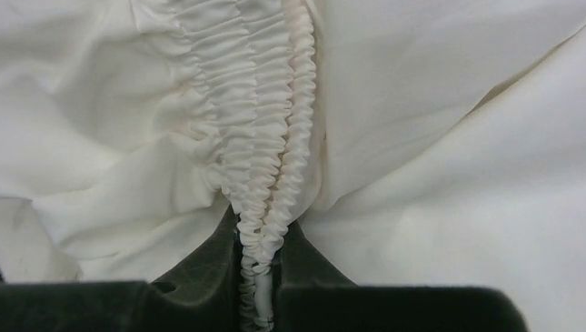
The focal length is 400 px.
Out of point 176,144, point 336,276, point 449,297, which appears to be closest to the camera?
point 449,297

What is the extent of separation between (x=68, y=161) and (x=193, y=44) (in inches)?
2.67

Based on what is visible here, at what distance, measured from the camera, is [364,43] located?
0.392 feet

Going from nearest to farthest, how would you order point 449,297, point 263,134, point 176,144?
point 449,297 → point 263,134 → point 176,144

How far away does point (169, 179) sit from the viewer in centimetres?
13.7

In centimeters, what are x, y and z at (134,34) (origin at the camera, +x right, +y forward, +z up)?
(-5.0, 12.1, 4.1)

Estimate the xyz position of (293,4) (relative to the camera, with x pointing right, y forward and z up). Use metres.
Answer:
(0.000, 0.115, 0.048)

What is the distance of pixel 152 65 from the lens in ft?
0.414

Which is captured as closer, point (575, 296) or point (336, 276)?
point (336, 276)

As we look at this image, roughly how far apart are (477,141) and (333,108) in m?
0.053

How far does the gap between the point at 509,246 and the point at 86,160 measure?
0.156 m

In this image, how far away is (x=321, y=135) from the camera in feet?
0.415

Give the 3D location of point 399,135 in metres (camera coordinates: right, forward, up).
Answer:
(0.035, 0.132, 0.010)

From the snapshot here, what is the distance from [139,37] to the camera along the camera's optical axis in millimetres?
122

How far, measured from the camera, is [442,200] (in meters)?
0.144

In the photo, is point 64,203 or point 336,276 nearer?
point 336,276

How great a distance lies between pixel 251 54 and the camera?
11.4 centimetres

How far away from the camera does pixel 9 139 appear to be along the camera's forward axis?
14.2 cm

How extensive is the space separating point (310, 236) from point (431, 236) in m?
0.044

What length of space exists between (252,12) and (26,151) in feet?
0.326

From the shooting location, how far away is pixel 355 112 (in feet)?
0.412
